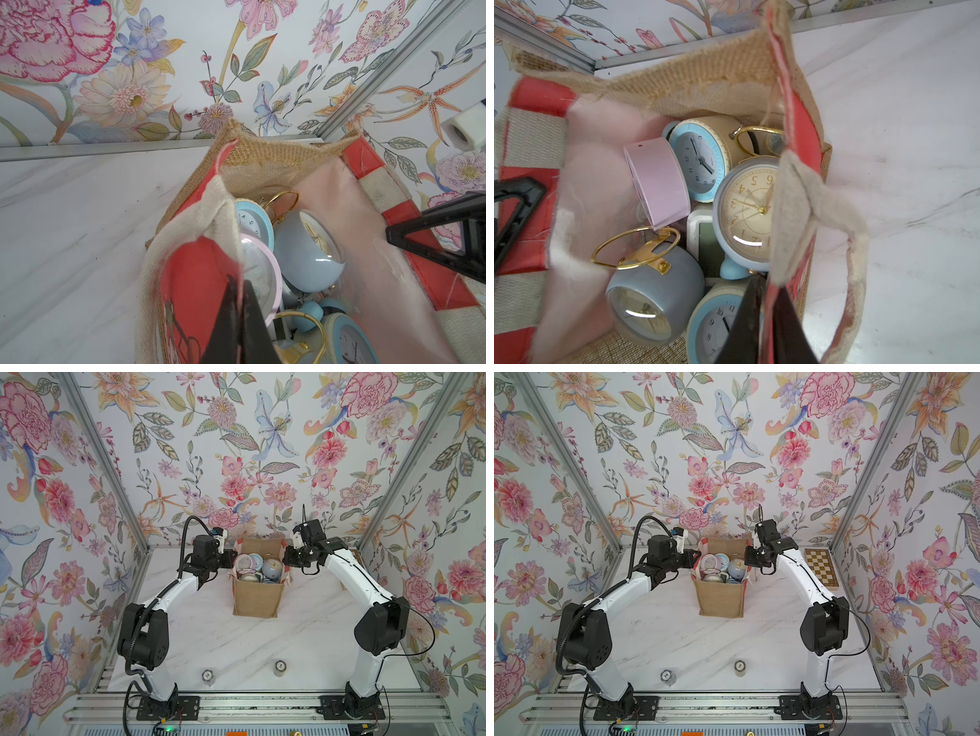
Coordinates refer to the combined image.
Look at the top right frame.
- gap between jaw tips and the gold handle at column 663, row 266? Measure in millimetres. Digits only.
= 140
